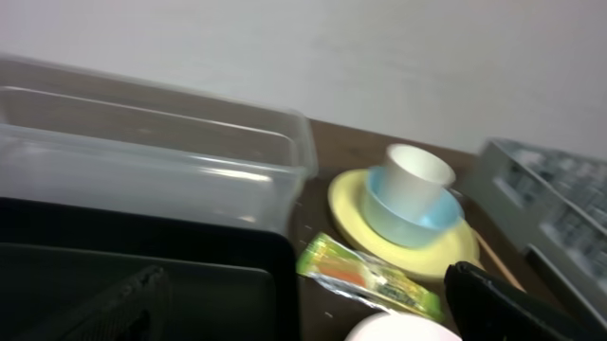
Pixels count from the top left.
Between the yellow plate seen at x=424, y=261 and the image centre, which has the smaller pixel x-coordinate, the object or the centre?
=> The centre
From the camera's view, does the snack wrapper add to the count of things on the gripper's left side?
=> No
